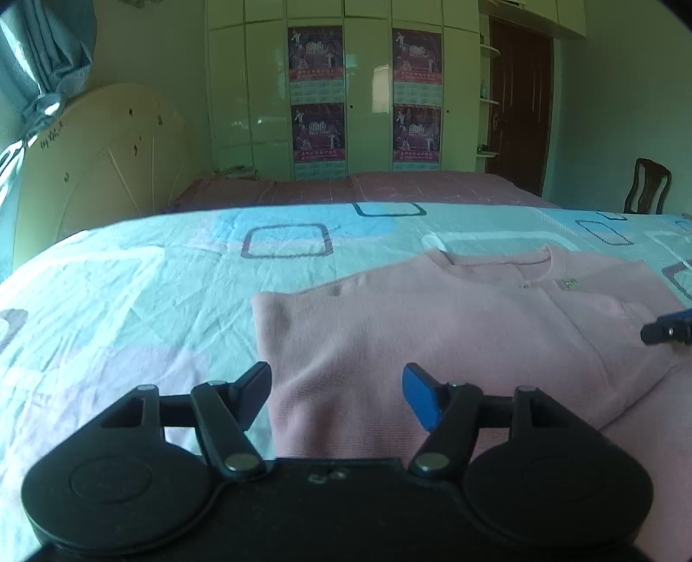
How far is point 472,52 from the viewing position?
1.852m

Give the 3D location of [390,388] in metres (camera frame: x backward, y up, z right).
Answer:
(-0.190, -0.058, 0.031)

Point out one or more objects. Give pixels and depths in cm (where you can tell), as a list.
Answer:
- cream headboard [104, 151]: 79.6 cm
- brown door [519, 100]: 246.2 cm
- chair [647, 186]

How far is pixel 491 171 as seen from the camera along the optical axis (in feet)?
9.214

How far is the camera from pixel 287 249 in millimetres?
366

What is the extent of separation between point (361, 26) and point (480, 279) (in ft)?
7.814

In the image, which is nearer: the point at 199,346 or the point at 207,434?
the point at 207,434

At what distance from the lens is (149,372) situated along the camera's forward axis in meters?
0.197

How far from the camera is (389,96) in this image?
2.053 m

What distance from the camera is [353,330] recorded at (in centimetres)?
24.0

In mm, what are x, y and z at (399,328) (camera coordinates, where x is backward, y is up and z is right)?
(-241, -27, 46)

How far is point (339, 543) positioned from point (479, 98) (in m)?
2.843

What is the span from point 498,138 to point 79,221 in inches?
132.30

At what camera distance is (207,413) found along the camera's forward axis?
0.078 m

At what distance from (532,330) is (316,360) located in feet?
0.579

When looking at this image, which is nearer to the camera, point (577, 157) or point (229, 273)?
point (229, 273)

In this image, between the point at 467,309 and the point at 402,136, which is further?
the point at 402,136

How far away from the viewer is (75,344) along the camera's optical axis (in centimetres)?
20.9
